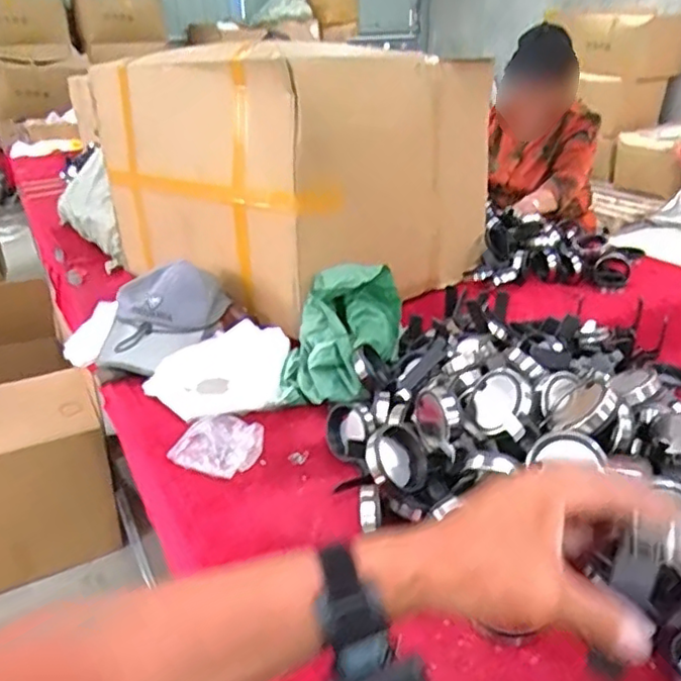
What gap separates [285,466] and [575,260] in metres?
0.81

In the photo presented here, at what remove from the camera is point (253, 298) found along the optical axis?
3.667 feet

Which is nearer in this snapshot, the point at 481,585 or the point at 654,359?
the point at 481,585

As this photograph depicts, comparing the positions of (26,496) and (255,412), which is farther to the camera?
(26,496)

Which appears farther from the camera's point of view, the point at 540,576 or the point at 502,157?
the point at 502,157

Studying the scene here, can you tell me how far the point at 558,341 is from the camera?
0.80 m

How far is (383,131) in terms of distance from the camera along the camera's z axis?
1.07 meters

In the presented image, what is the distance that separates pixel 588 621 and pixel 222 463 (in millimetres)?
484

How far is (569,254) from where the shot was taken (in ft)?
4.28

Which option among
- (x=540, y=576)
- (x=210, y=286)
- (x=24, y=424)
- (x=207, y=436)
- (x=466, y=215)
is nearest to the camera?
(x=540, y=576)

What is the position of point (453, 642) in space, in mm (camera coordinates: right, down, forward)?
(95, 254, 545)

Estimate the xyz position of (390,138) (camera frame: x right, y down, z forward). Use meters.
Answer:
(0.084, -0.338, 1.087)

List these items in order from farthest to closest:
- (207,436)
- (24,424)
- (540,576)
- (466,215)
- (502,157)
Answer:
(502,157)
(24,424)
(466,215)
(207,436)
(540,576)

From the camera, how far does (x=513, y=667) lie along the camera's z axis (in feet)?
1.72

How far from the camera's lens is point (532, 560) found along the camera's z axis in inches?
13.18

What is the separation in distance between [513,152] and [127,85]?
1214mm

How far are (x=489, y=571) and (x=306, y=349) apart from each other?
1.876 ft

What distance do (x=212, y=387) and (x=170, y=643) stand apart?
0.58 meters

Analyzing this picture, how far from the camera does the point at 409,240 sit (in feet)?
3.90

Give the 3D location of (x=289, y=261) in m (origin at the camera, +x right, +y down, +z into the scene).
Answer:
(-0.082, -0.128, 1.046)

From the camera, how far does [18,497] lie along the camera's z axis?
136.2 cm

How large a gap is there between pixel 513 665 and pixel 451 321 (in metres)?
0.58

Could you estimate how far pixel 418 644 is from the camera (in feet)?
1.80
